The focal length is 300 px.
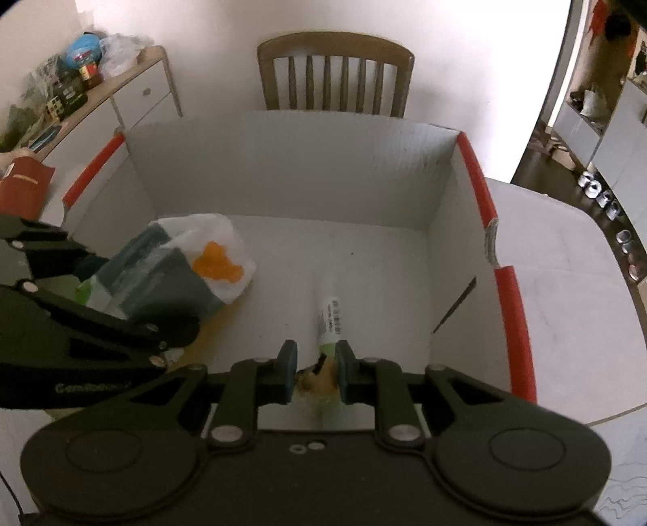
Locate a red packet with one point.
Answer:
(24,186)

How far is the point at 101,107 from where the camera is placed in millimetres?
459

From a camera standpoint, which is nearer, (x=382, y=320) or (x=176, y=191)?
(x=382, y=320)

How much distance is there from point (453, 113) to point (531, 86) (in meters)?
0.287

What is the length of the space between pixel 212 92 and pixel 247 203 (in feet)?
2.542

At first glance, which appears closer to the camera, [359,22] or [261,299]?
[261,299]

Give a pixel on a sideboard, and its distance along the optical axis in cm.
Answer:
[134,89], 54.7 cm

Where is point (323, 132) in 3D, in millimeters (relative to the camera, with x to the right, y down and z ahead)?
(4, -113, 210)

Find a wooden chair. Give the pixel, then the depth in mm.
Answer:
(335,45), 618 mm

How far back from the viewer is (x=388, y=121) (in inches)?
7.62

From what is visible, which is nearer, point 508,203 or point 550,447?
point 550,447

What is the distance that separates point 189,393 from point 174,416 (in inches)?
0.47

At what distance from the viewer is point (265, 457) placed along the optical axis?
0.170 ft

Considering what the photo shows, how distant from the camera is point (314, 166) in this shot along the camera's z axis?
0.769 ft

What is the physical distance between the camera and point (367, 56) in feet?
2.028

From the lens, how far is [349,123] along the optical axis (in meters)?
0.201

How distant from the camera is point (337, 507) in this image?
3.9cm

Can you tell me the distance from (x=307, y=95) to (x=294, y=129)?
2.373ft

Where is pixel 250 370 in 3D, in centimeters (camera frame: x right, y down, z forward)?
(-2.1, 2.7, 9.0)

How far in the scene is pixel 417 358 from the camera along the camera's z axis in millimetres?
193
